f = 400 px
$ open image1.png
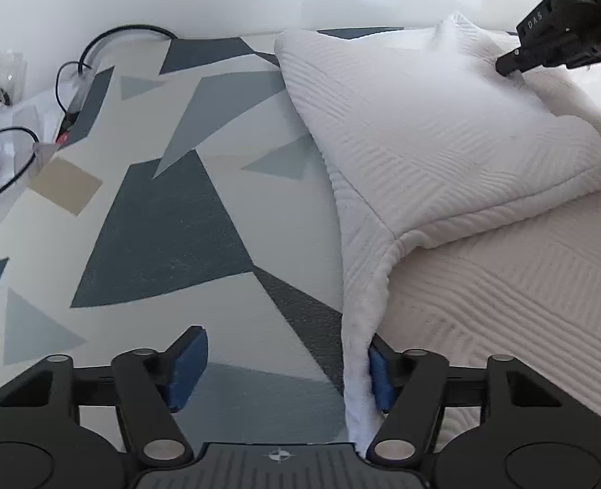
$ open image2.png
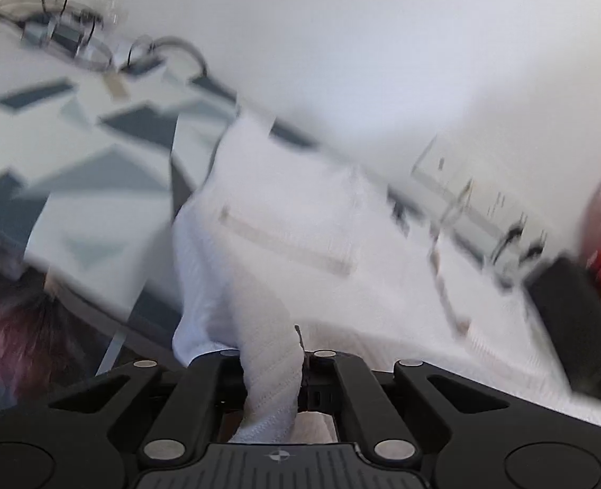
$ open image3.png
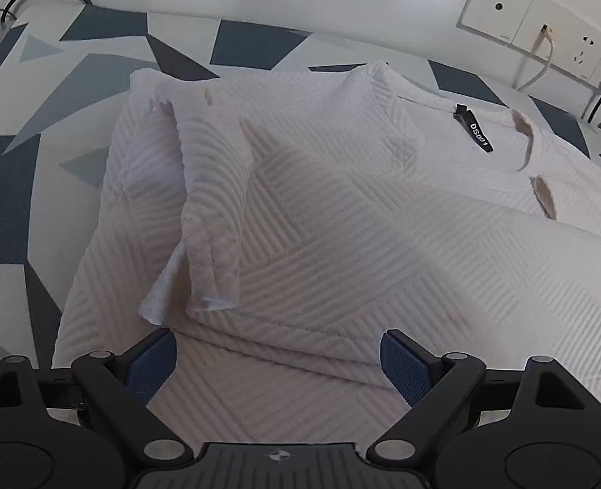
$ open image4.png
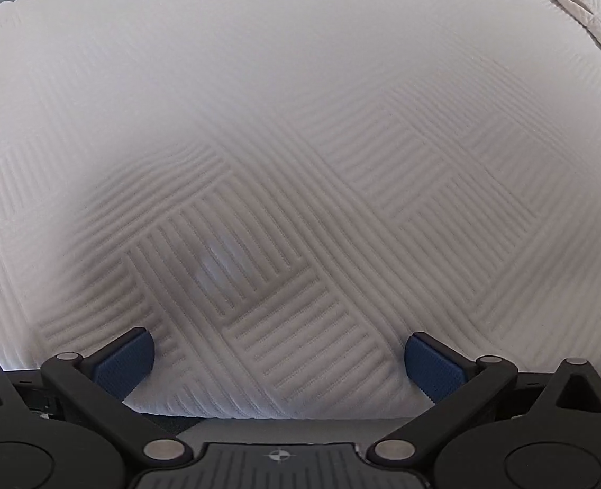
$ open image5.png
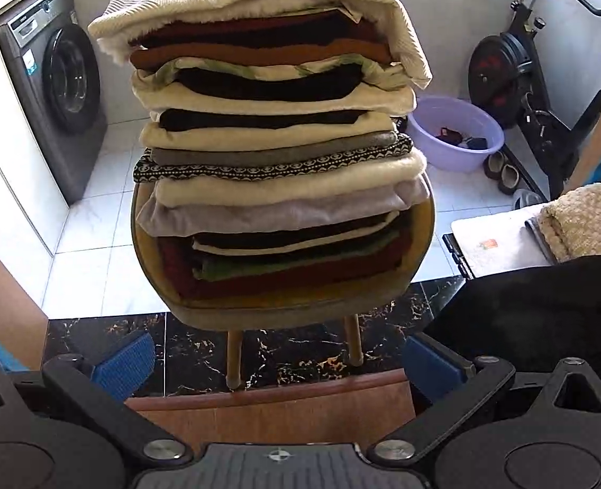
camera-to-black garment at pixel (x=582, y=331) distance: 52.7cm
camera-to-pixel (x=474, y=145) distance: 156.4cm
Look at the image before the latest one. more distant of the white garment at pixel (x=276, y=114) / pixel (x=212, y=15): Pixel (x=212, y=15)
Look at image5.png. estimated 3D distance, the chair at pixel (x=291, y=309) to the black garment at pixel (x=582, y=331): 50.9cm
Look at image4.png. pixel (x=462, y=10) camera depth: 25.3cm
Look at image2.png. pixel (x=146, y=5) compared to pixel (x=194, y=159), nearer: Pixel (x=194, y=159)
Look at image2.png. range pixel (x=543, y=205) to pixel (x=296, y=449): 95.6cm
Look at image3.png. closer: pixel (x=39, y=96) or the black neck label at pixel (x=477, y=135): Pixel (x=39, y=96)
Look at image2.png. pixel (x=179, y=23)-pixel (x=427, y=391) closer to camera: Pixel (x=427, y=391)
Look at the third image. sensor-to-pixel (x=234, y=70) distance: 35.4cm
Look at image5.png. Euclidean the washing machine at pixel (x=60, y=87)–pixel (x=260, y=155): 111.0cm
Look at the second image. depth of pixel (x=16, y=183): 27.8cm
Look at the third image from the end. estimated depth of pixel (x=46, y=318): 18.9cm
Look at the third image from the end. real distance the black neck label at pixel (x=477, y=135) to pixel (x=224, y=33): 29.7cm
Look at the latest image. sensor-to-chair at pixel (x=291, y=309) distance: 66.8cm
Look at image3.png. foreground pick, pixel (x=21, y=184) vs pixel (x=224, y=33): Pixel (x=21, y=184)
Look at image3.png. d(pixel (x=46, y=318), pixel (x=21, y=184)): 11.6cm
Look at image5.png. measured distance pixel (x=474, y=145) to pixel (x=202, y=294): 139.7cm
